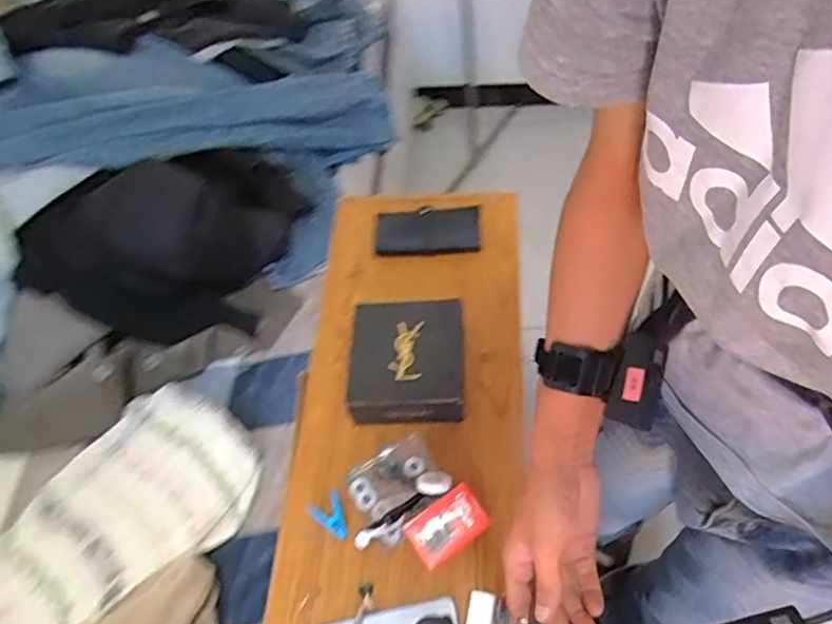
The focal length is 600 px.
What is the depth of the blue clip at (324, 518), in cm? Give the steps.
Edges: (316, 505), (341, 540)
Actual size ≈ 5.2 cm
Size in pixels = √((341 - 316)² + (540 - 505)²) = 43 px
Distance = focal length × actual size / size in pixels = 600 × 5.2 / 43 = 72.6 cm
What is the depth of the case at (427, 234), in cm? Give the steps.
Edges: (375, 233), (480, 229)
Actual size ≈ 16.5 cm
Size in pixels = √((480 - 375)² + (233 - 229)²) = 105 px
Distance = focal length × actual size / size in pixels = 600 × 16.5 / 105 = 94.3 cm
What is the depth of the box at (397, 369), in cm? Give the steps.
Edges: (404, 301), (404, 423)
Actual size ≈ 16.2 cm
Size in pixels = 423 - 301 = 122 px
Distance = focal length × actual size / size in pixels = 600 × 16.2 / 122 = 79.7 cm
